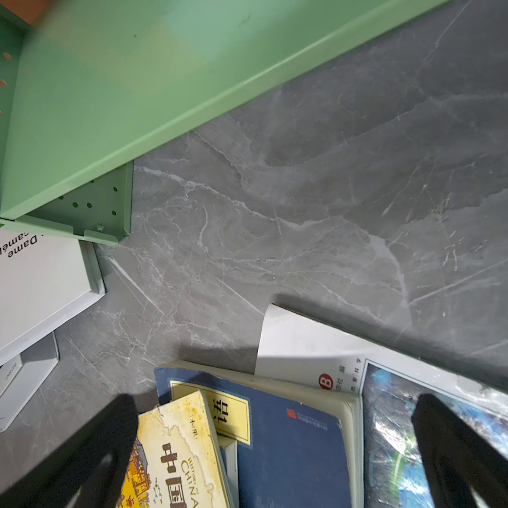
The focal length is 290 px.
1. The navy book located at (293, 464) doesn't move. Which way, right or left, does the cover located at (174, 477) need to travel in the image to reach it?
right
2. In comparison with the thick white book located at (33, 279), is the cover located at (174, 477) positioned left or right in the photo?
right
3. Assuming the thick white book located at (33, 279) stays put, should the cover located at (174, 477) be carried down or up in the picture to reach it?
up
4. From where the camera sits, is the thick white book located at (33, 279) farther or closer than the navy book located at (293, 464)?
farther
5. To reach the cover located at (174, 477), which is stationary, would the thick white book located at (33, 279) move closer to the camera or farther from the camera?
closer
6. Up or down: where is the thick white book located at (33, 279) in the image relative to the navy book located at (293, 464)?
up
